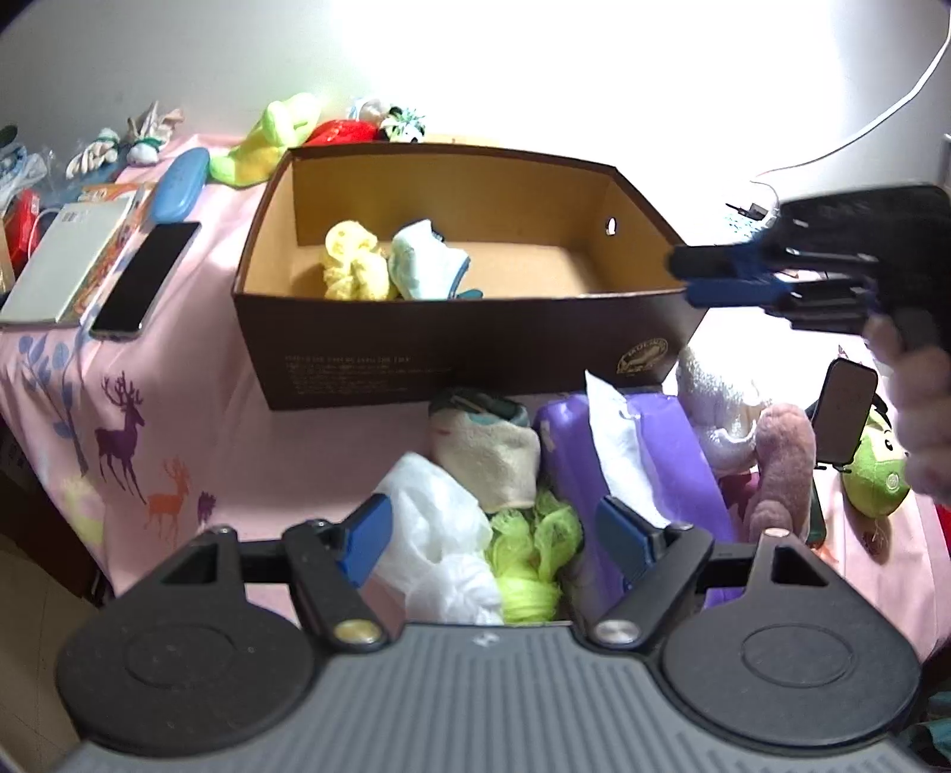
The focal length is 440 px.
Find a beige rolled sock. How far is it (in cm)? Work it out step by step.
Position in the image: (486, 464)
Edges: (430, 453), (540, 450)
Span in the image = √((540 - 430)² + (453 - 450)²) = 110 px
Real span ≈ 6.5 cm
Distance = focal length · real span / span in the image = 440 · 6.5 / 110 = 26.0 cm
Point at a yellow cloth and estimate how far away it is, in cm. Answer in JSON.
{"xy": [350, 270], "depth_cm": 34.0}
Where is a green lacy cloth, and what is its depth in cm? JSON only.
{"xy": [535, 546], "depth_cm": 22.0}
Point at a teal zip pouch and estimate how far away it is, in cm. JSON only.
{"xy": [424, 267], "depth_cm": 35.9}
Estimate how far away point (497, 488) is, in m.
0.24
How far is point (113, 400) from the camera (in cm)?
29.6
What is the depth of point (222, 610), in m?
0.06
